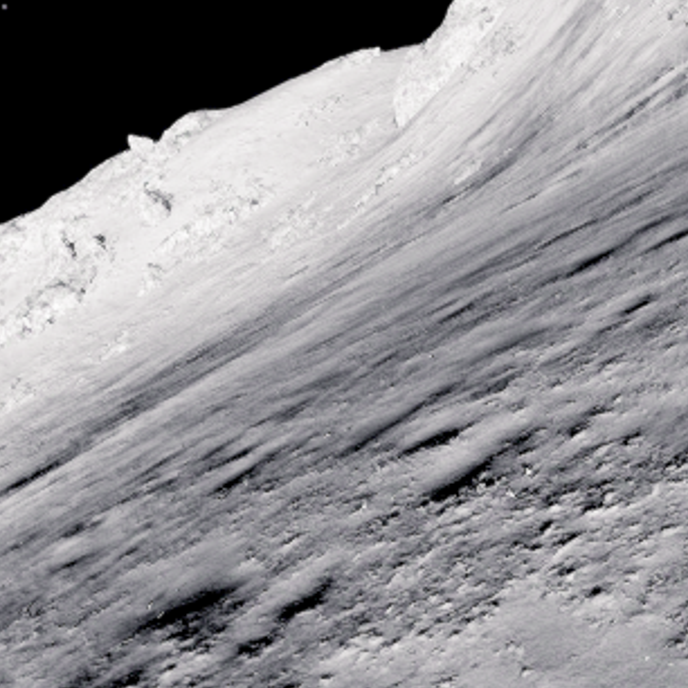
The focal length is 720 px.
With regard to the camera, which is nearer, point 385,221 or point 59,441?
point 59,441

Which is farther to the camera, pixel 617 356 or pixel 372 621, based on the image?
pixel 617 356

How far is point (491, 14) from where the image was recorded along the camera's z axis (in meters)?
51.7

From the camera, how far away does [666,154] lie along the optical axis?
45.6 feet

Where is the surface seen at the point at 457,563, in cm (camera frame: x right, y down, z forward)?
(63, 122, 379)

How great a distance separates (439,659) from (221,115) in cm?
7757

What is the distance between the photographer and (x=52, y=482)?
19.3 m

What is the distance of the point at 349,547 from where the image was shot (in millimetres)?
4814

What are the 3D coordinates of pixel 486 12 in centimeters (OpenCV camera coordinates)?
(1005, -2179, 5259)

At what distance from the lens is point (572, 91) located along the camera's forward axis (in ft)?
101

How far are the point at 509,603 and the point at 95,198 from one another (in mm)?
77196

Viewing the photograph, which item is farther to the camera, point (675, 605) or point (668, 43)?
point (668, 43)

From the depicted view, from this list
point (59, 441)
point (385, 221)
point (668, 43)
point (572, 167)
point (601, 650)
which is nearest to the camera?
point (601, 650)

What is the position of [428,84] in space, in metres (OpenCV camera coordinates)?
(6.05, -16.88, 51.88)

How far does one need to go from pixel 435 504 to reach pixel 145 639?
2.36 m

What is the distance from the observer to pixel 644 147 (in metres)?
16.6

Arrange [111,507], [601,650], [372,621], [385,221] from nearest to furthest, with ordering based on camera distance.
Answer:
[601,650], [372,621], [111,507], [385,221]

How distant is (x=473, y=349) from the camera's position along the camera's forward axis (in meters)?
8.06

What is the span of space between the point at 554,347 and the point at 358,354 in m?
5.18

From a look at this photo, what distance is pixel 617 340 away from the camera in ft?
19.4

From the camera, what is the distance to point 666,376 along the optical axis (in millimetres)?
4762

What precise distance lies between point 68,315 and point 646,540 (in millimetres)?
61354

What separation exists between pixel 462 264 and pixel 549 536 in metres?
11.7
